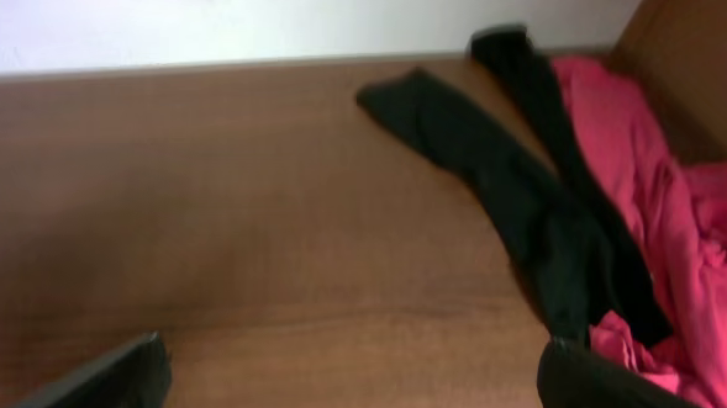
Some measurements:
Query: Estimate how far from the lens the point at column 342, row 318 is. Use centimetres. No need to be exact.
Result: 36 centimetres
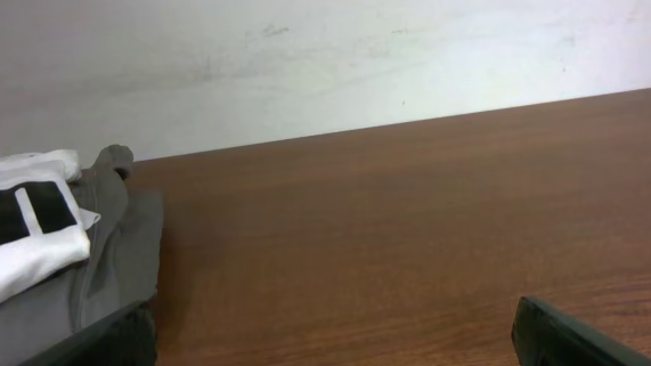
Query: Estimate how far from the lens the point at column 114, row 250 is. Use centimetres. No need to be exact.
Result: 33 centimetres
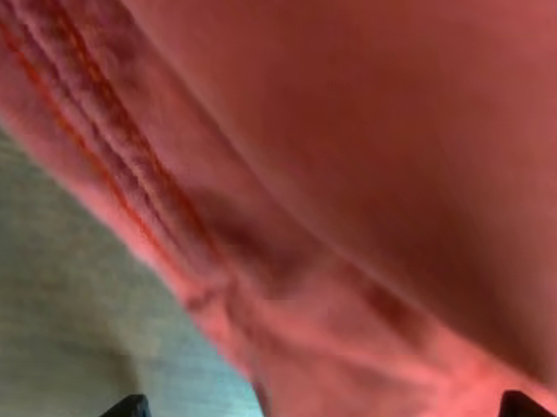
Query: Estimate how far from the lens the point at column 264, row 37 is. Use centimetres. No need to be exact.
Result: 8 centimetres
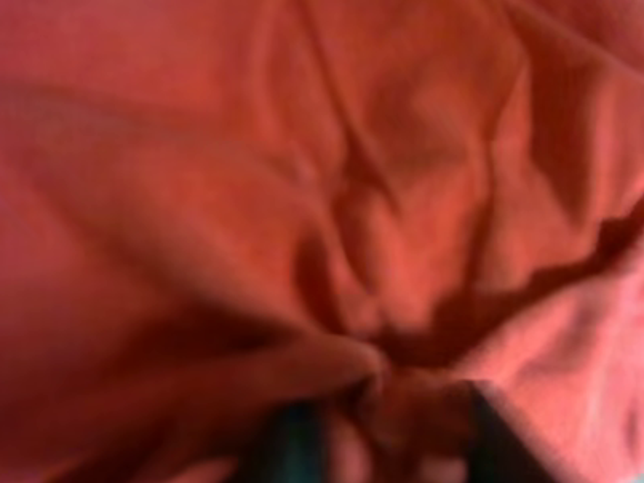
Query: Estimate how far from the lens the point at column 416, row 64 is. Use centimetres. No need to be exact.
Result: 14 centimetres
